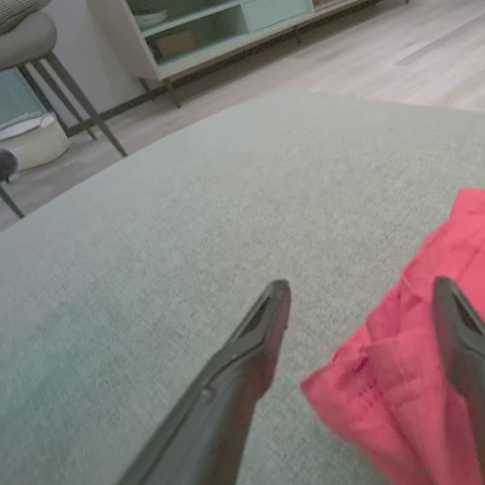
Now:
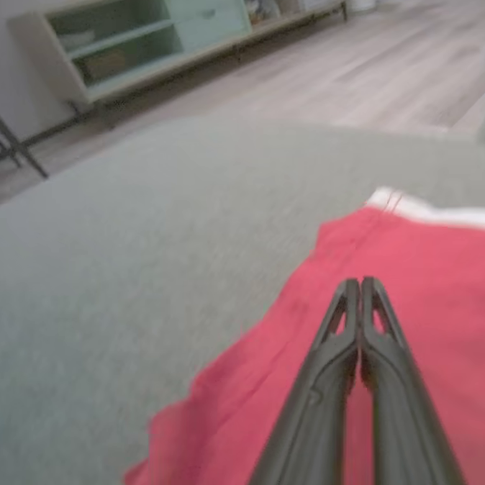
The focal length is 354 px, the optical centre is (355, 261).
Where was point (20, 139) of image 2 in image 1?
[99, 112]
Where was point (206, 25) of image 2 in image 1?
[271, 6]
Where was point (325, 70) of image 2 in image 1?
[386, 52]
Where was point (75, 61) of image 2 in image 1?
[148, 40]
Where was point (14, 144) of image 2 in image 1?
[93, 117]
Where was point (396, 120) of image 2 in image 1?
[460, 105]
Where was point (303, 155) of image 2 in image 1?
[403, 132]
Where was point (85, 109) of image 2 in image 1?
[155, 87]
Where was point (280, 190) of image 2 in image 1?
[388, 164]
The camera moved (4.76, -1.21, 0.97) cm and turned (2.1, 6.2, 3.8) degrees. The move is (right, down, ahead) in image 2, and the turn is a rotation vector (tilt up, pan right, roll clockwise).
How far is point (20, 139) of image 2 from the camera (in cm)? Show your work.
Same point in image 1: (99, 112)
Lens distortion: too large to triangulate
Estimated depth ≈ 160.6 cm
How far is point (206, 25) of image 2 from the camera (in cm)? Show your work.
Same point in image 1: (271, 6)
Lens distortion: small
Without the rotation = (271, 6) rotated by (-2.1, -6.2, -3.8) degrees = (215, 24)
Disparity in x = 215 − 206 = 9 px, too small to triangulate
Estimated depth ≈ 182.6 cm
